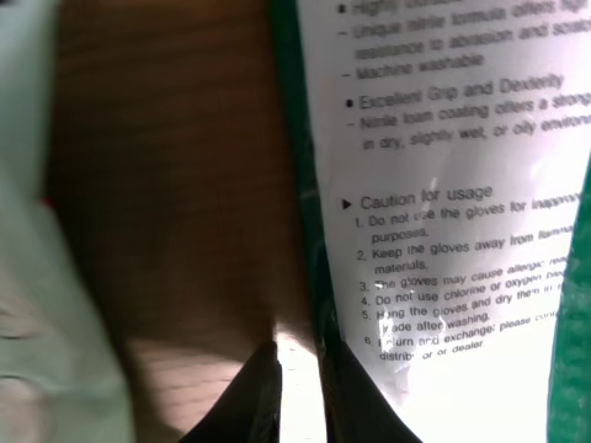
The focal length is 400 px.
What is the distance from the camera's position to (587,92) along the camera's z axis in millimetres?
80

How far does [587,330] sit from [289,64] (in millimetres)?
98

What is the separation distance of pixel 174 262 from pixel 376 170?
0.155 feet

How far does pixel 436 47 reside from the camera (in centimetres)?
7.6

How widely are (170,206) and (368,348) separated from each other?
55 mm

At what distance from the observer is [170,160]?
8.0cm

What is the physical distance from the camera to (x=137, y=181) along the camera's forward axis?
8.0cm

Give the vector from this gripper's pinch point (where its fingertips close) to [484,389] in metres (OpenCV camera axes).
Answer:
(0.049, 0.010, 0.007)

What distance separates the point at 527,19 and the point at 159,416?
0.120m

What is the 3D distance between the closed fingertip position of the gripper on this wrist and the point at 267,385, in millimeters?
23

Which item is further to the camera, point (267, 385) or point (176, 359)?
point (176, 359)

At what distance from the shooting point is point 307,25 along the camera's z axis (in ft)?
0.237

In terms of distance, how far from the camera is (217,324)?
0.304ft

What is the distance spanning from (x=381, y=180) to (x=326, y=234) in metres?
0.016

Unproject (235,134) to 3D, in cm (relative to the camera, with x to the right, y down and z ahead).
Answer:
(-1.2, -1.7, 7.9)

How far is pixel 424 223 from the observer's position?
8.5 centimetres

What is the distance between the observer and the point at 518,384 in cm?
10.3

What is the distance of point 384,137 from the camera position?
80mm

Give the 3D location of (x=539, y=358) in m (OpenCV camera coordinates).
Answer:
(0.063, 0.035, 0.101)

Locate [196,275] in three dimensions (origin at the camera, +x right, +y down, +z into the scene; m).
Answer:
(-0.022, 0.012, 0.088)

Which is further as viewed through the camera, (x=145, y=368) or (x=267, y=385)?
(x=145, y=368)

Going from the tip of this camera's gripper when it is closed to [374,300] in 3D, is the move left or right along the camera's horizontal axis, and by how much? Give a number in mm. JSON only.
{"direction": "right", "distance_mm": 18}
